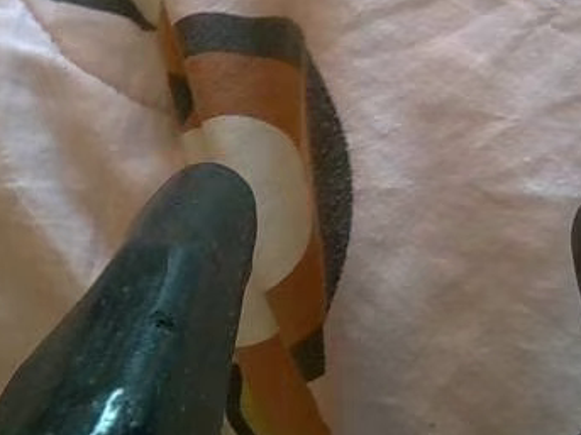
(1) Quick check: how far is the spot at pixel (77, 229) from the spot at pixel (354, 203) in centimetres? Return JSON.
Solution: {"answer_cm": 7.5}
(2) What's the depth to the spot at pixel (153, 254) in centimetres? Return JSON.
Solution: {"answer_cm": 7.7}
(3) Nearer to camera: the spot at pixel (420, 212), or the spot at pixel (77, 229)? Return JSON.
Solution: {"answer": "spot at pixel (420, 212)"}
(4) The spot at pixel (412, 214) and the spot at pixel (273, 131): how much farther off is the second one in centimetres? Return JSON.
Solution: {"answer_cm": 2.3}
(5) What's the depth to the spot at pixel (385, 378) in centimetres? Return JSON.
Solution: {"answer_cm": 14.5}
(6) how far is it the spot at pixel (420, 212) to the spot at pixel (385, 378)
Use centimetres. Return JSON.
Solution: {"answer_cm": 3.6}
